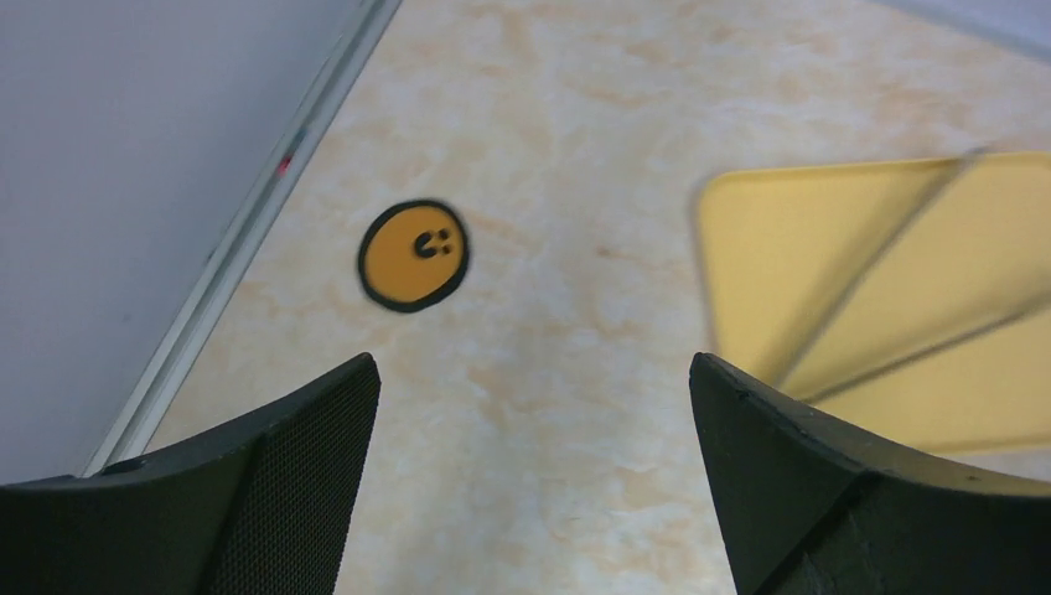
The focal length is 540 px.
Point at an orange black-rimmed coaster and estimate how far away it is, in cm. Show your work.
Location: (414, 254)
Opposite edges: (358, 267), (469, 245)
Span in the image = sqrt((469 - 358)^2 + (267 - 245)^2) = 113 px
True span ≈ 8.4 cm
Distance = focal length * true span / span in the image = 540 * 8.4 / 113 = 40.1 cm
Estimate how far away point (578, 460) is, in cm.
36.9
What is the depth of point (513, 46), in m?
0.444
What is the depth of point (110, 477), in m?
0.064
